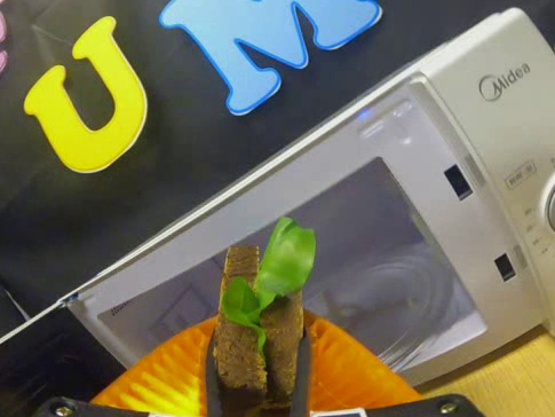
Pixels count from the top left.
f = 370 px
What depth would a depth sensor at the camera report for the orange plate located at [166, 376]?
97 mm

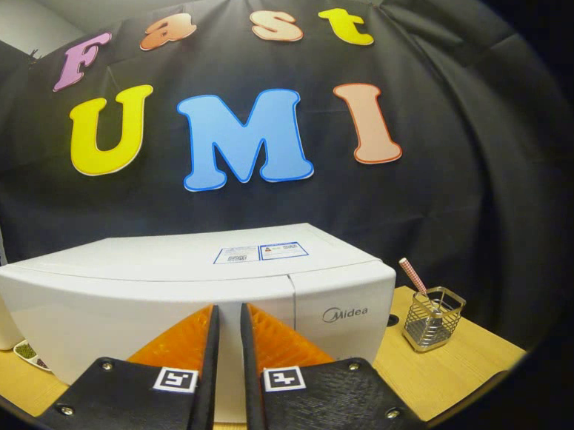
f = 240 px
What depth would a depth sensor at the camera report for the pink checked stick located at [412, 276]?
352 mm

